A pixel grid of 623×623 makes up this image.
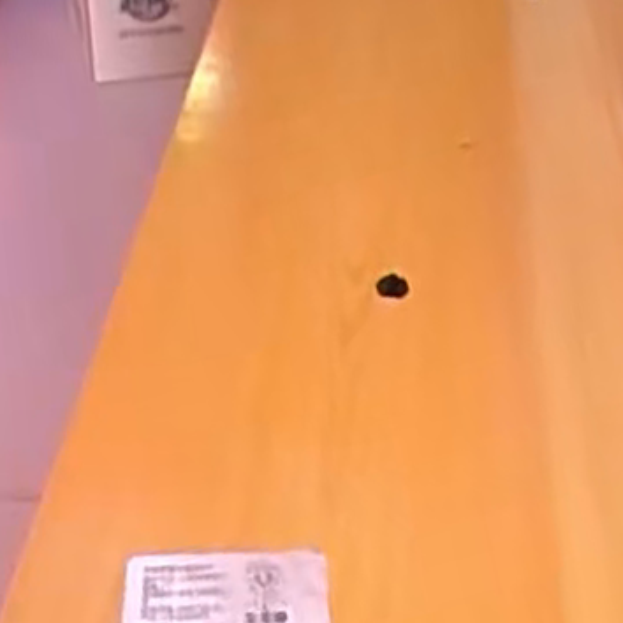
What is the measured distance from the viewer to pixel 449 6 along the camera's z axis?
0.848 m

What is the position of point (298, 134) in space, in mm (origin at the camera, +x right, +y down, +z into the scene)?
(-10, -133, 990)

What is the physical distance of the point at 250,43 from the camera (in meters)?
0.938

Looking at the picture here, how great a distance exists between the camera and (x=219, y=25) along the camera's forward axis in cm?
90.6

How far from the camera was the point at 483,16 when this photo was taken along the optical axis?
0.858m

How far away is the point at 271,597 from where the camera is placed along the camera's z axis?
0.400 m

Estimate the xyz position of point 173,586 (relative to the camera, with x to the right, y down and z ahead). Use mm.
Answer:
(-41, 82, 402)

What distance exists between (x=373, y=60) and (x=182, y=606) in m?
0.582

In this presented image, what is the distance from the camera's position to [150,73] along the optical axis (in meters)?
1.888

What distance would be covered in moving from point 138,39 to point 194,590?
1.504 m

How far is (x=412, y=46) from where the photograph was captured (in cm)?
89.0

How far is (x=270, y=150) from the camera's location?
39.97 inches

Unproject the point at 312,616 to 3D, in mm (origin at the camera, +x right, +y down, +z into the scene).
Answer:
(1, 90, 395)

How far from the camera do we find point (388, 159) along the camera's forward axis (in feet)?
3.277
